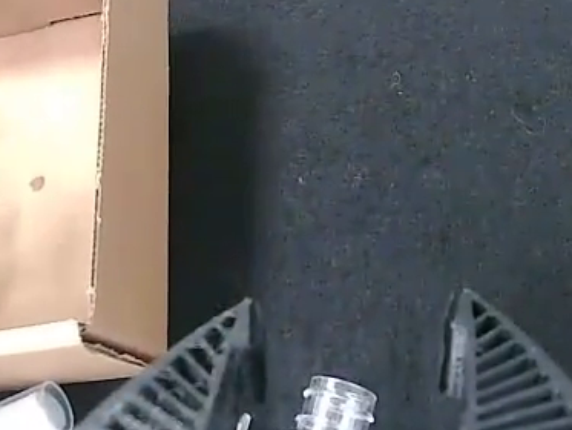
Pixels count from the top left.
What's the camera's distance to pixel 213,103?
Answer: 27.0 cm.
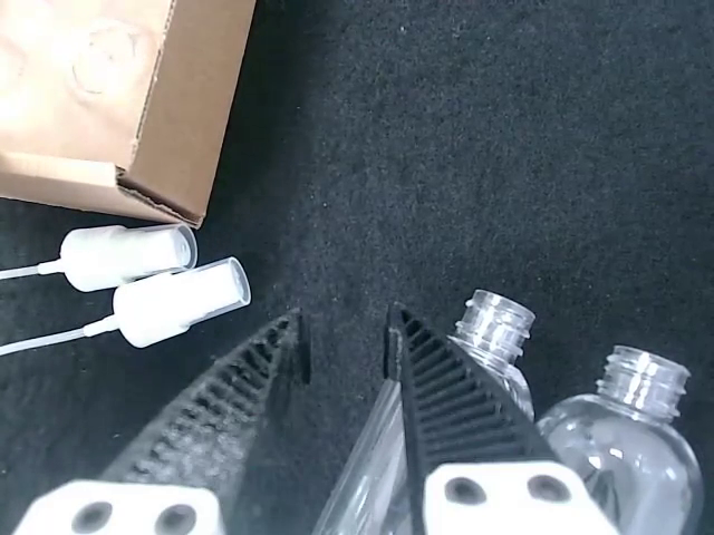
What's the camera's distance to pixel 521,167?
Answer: 20.9 cm.
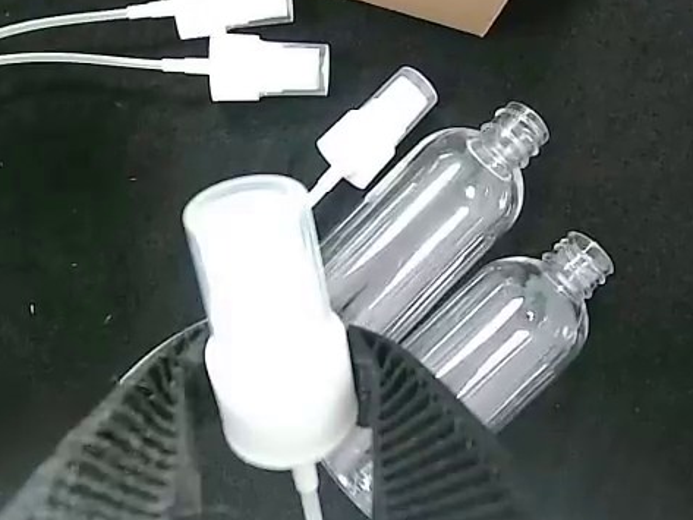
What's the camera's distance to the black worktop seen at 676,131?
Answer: 24.8 cm.
